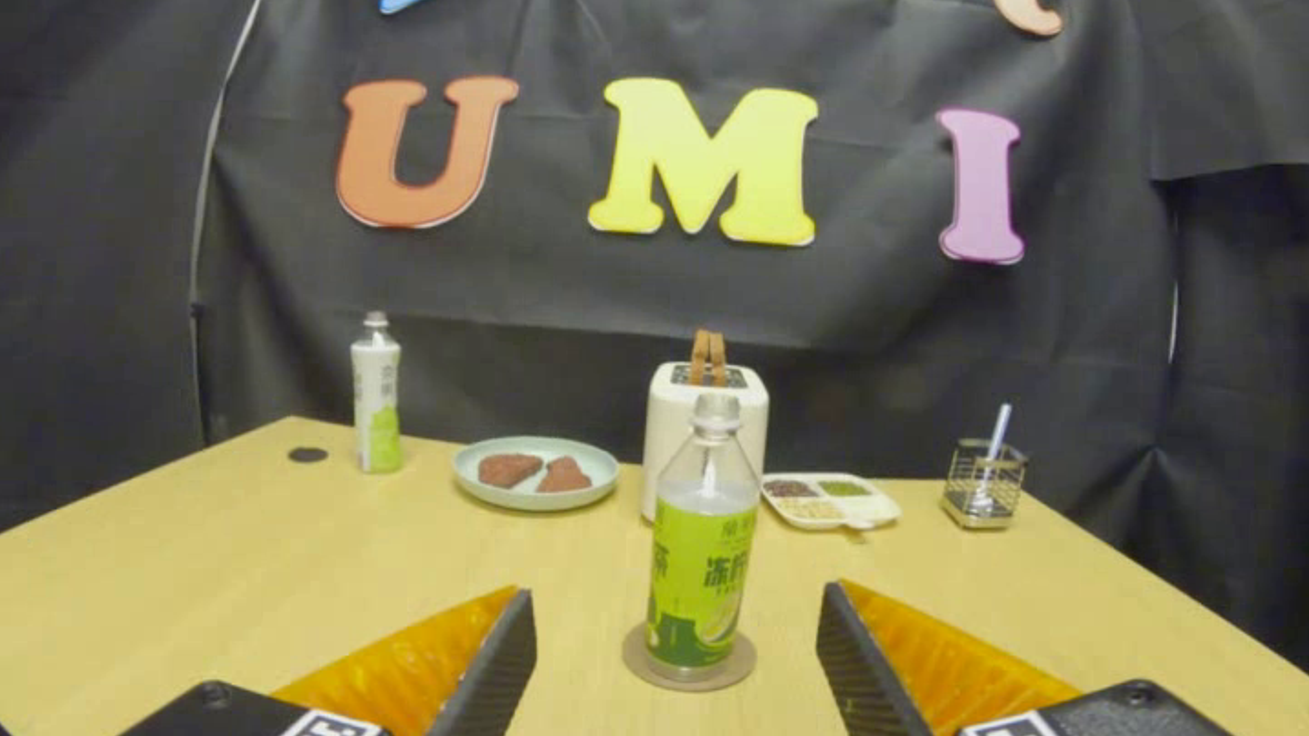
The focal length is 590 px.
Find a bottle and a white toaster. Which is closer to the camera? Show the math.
Bottle: pixel (707, 492), depth ~ 30.9 cm
White toaster: pixel (674, 391), depth ~ 56.3 cm
Depths: 30.9 < 56.3
Closer to the camera: bottle
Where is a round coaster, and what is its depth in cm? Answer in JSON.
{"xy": [681, 680], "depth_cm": 31.2}
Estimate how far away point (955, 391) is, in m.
0.864
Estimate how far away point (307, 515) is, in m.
0.472
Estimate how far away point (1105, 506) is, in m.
0.866
